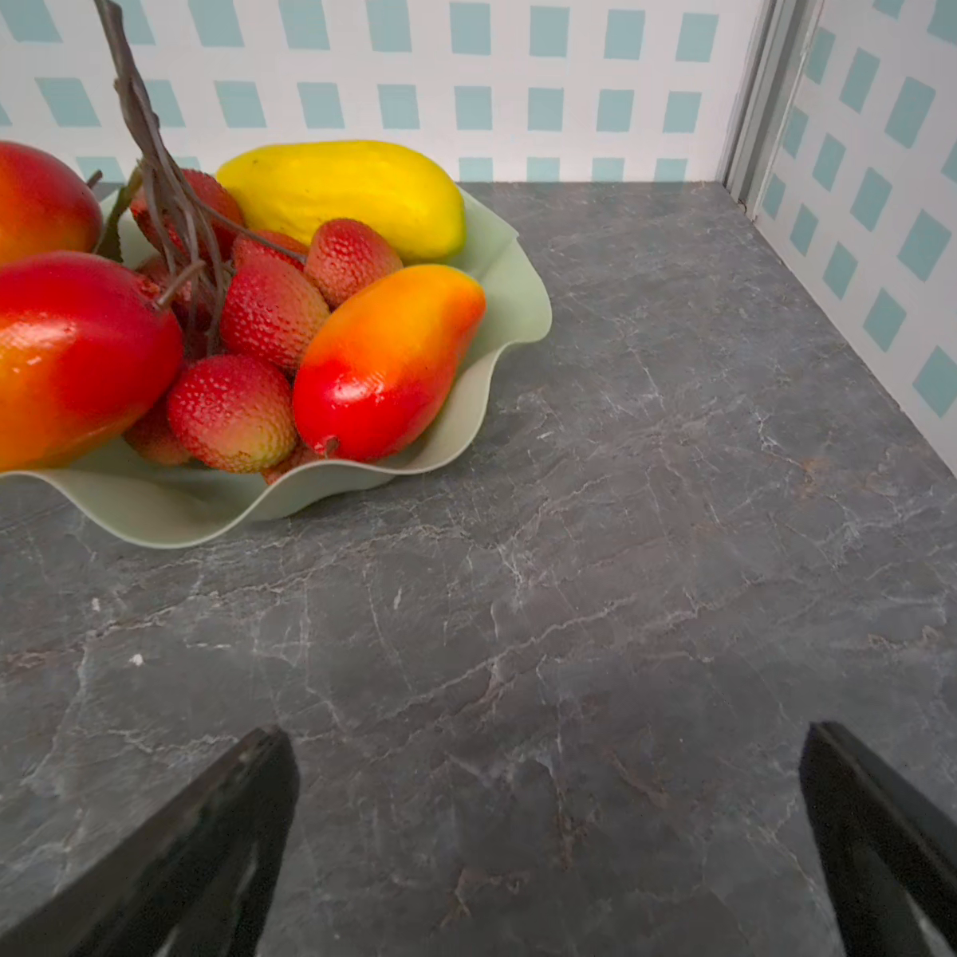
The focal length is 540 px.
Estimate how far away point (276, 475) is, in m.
0.188
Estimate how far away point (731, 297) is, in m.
0.348
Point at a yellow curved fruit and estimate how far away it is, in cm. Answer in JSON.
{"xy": [343, 194], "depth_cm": 24.1}
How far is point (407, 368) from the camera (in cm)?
17.2
